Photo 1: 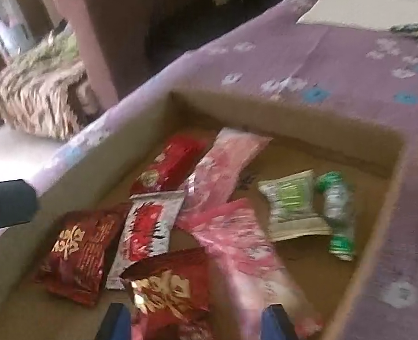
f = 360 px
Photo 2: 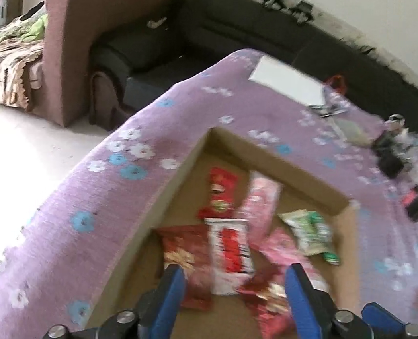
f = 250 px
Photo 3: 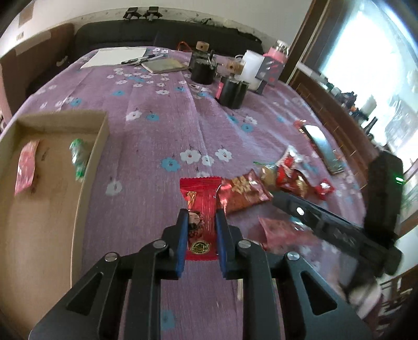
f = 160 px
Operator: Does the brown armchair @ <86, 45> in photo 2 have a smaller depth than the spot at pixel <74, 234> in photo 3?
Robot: No
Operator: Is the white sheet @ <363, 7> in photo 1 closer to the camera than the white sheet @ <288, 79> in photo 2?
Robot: Yes
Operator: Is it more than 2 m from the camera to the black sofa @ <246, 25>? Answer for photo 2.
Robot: No
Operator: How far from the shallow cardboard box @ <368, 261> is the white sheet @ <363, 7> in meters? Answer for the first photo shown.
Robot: Approximately 0.494 m
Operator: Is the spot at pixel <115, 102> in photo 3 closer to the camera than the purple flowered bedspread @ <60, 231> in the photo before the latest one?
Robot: No
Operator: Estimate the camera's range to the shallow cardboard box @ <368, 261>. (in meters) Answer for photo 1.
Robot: Approximately 0.145 m
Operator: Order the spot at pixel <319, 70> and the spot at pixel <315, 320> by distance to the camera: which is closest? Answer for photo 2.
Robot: The spot at pixel <315, 320>
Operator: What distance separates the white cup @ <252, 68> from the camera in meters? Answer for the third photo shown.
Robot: Approximately 0.356 m
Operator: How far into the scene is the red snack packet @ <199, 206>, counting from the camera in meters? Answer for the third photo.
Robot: Approximately 0.120 m
